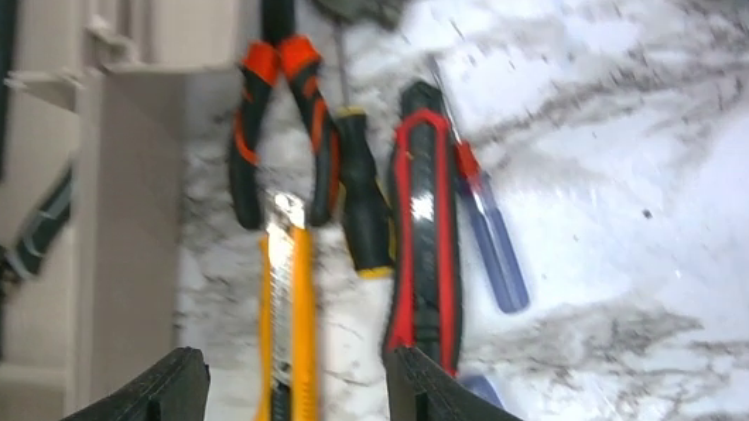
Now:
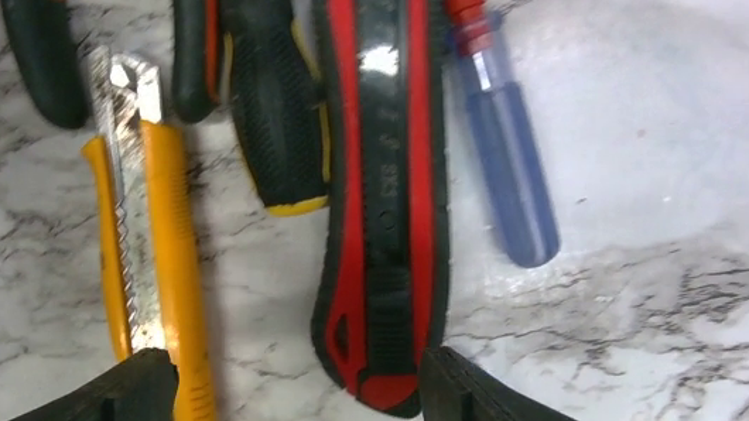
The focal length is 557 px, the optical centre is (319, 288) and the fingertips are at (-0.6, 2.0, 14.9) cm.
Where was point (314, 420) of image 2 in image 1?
[378, 416]
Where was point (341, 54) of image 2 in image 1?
[401, 194]
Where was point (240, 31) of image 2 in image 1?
[350, 182]
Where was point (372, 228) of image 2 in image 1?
[418, 288]
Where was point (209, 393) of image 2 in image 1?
[313, 391]
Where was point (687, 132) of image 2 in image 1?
[602, 238]
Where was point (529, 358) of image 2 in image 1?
[518, 376]
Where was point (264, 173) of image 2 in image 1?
[358, 253]
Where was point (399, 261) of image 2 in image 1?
[433, 309]
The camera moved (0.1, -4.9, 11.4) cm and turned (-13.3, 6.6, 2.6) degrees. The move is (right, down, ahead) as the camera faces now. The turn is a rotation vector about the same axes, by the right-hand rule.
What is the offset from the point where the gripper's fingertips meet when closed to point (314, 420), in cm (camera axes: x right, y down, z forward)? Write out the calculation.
Match in image 1: (378, 416)
Lens distortion: small
Corrected for the turn = (378, 416) rotated by (13.3, -6.6, -2.6) degrees = (315, 283)
Shift in y = 283 − 420 = -137 px
Pixels from centre = 283 − 288 = -5 px
Depth = (focal length × move down − pixels from centre × move ahead) ÷ shift = (557 × (-4.9) − (-5) × 11.4) ÷ (-137) = (-2729.3 − (-57)) ÷ (-137) = -2672.3 ÷ (-137) = 19.5 cm
Right of the camera = (x − centre x) × depth ÷ focal length = (314 − 319) × 19.5 ÷ 557 = -0.2 cm
Down from the camera = (y − centre y) × depth ÷ focal length = (420 − 288) × 19.5 ÷ 557 = 4.6 cm
Offset = (right, down, depth) − fingertips = (-0.2, 4.6, 19.5) − (-0.6, 2.0, 14.9) = (0.4, 2.6, 4.6) cm
Between the fingers? no
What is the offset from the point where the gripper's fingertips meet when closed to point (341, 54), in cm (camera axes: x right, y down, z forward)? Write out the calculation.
Match in image 1: (401, 194)
Lens distortion: small
Corrected for the turn = (401, 194) rotated by (13.3, -6.6, -2.6) degrees = (332, 52)
Shift in x = 332 − 341 = -9 px, too small to triangulate
Depth by eye ≈ 14.1 cm
Right of the camera = (x − centre x) × depth ÷ focal length = (341 − 319) × 14.1 ÷ 557 = 0.6 cm
Down from the camera = (y − centre y) × depth ÷ focal length = (54 − 288) × 14.1 ÷ 557 = -5.9 cm
Offset = (right, down, depth) − fingertips = (0.6, -5.9, 14.1) − (-0.6, 2.0, 14.9) = (1.2, -7.9, -0.8) cm
Between the fingers? no
